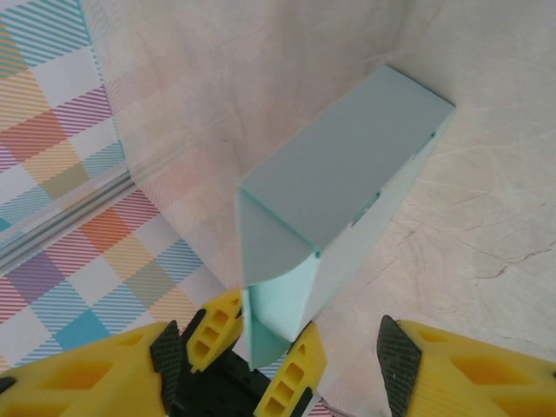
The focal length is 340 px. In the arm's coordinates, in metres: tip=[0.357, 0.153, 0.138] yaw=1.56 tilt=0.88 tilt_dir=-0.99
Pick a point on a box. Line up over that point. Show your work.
Box: at (347, 165)
Spot straight below the gripper: (487, 123)
Error right in the image ≈ -0.028 m
Error up in the image ≈ 0.001 m
Image right, in the arm's axes = (cos(yaw), sin(yaw)) = (cos(1.56), sin(1.56)) = (0.011, 1.000)
Image up, in the arm's axes = (-sin(yaw), cos(yaw)) = (-1.000, 0.011)
Move = error right × image right + error up × image up = -0.028 × (0.011, 1.000) + 0.001 × (-1.000, 0.011) = (-0.001, -0.028) m
Goal = tip + move = (0.357, 0.153) + (-0.001, -0.028) = (0.356, 0.125) m
Distance to move = √((-0.001)² + (-0.028)²) = 0.028 m
Already lined up (within 0.02 m)? 0.028 ≥ 0.02, so no
